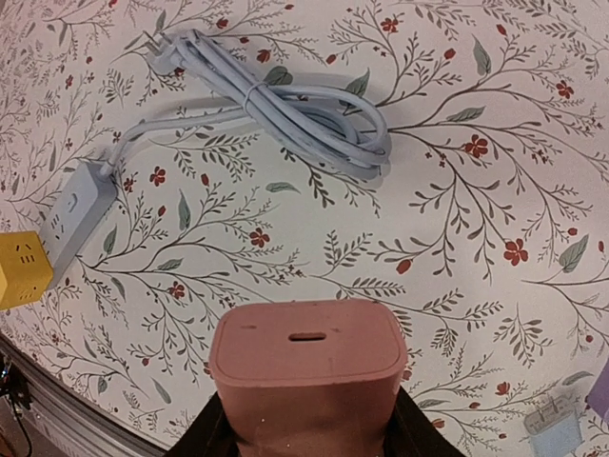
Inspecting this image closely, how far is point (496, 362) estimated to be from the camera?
0.193 m

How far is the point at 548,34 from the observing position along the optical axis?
0.549 ft

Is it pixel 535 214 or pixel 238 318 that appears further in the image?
pixel 535 214

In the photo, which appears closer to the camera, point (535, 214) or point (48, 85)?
point (535, 214)

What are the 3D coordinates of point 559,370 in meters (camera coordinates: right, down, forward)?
(0.194, 0.111, 0.179)

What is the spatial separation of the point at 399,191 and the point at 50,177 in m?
0.366

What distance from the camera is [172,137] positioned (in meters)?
0.245

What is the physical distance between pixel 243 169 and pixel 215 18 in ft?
0.457

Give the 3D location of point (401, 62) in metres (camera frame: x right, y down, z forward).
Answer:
(0.066, -0.113, 0.199)

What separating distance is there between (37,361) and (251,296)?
0.387 m

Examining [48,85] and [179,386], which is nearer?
[179,386]

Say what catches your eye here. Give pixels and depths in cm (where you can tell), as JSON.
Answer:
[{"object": "grey strip", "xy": [75, 213], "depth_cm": 24.5}, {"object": "grey cable", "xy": [286, 109]}, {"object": "reddish-pink plug adapter", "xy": [306, 367], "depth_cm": 6.1}]

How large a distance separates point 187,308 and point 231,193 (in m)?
0.102

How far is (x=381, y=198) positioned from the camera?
20.8cm

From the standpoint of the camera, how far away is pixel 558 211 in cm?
17.7

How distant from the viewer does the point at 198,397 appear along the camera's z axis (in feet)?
0.835

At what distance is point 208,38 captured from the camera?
0.693 ft

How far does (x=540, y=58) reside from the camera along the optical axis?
0.172 meters
